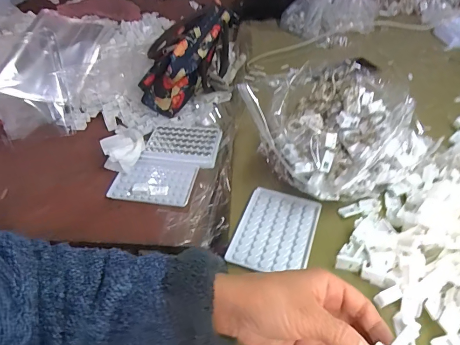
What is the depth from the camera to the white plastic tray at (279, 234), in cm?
46.5
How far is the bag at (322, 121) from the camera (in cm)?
49.6
